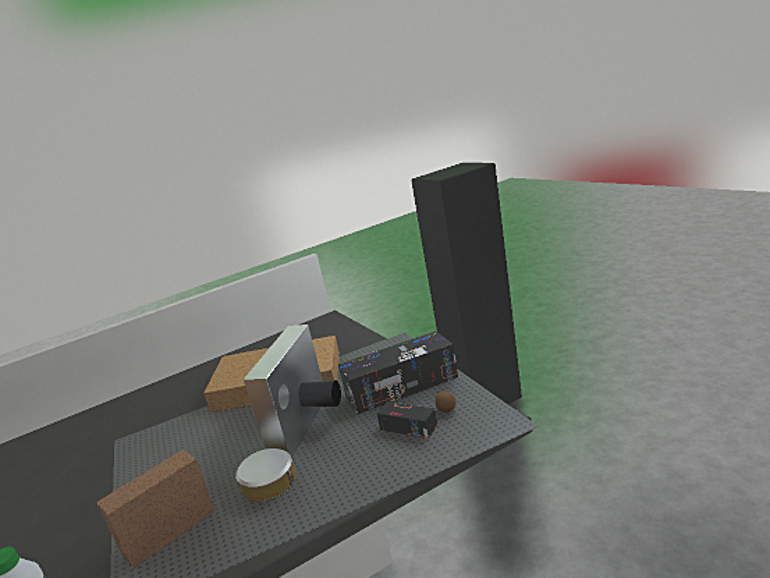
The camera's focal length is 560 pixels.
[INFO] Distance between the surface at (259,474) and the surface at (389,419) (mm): 217 mm
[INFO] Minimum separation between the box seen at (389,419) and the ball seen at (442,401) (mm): 24 mm
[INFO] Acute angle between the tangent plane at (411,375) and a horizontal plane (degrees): 90 degrees
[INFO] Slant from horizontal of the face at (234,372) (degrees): 0 degrees
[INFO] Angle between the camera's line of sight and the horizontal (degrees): 20 degrees
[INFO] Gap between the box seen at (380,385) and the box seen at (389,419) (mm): 44 mm
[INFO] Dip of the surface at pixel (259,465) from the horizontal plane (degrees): 0 degrees
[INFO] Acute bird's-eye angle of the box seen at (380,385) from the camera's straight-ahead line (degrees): 73 degrees
